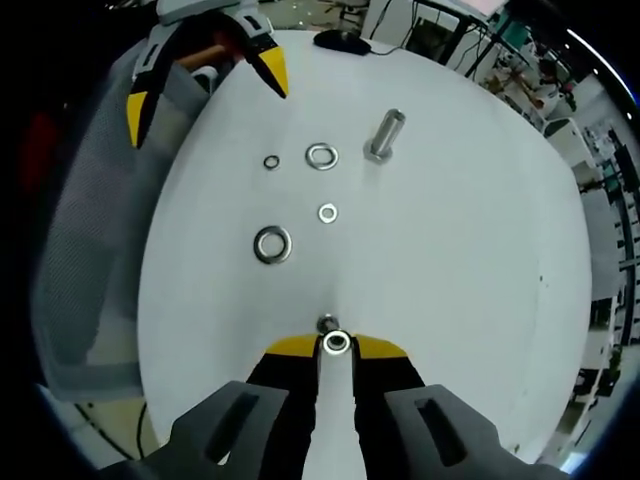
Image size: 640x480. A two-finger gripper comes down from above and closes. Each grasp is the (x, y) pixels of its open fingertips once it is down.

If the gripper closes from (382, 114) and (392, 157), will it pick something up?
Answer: Yes

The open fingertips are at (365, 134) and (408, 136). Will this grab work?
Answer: Yes

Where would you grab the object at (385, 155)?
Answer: [[368, 125], [403, 144]]

